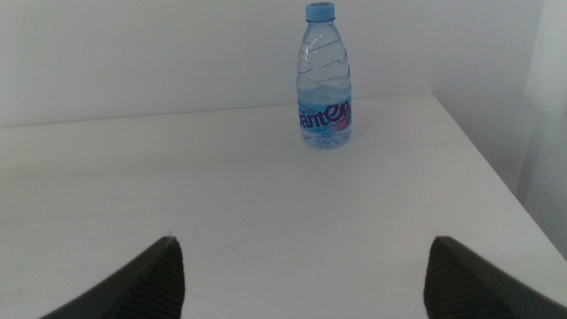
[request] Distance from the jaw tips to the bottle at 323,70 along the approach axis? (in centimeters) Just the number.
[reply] 35.2
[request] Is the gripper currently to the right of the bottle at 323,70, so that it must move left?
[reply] no
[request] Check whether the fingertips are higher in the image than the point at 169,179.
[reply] no
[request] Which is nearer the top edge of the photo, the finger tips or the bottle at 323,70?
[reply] the bottle at 323,70
